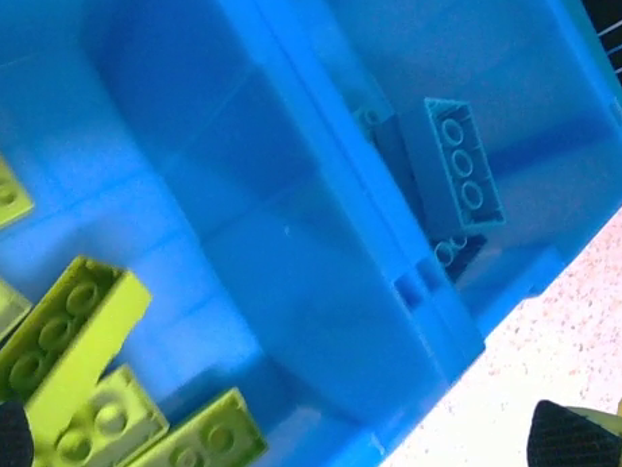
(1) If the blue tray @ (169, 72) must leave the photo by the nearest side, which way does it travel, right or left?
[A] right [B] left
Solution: B
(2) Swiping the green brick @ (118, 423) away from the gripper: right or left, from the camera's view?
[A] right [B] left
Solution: B
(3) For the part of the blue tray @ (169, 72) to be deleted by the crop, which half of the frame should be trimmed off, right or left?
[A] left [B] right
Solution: A
